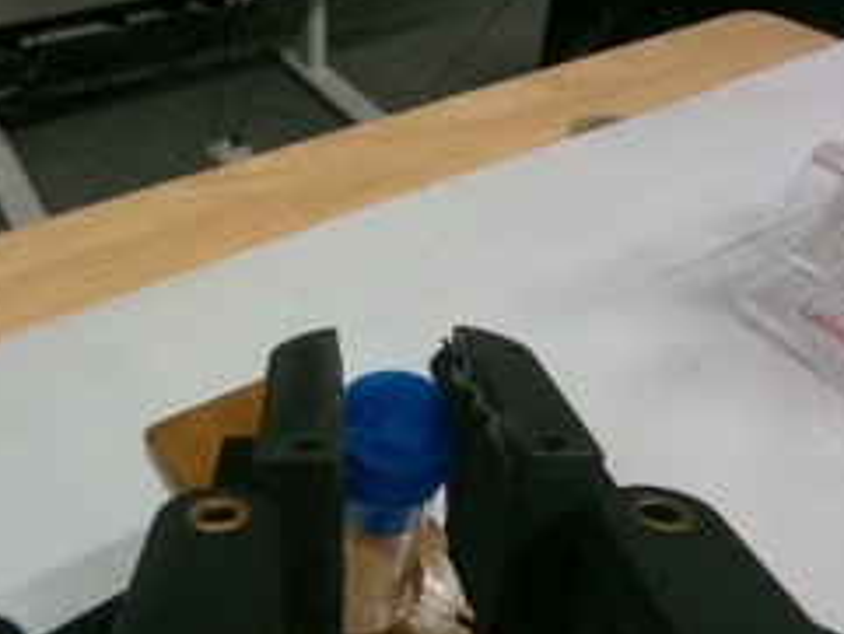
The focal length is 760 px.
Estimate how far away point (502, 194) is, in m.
0.36
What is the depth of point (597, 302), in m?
0.30
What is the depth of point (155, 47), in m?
1.92
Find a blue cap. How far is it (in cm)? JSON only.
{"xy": [397, 443], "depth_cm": 8.7}
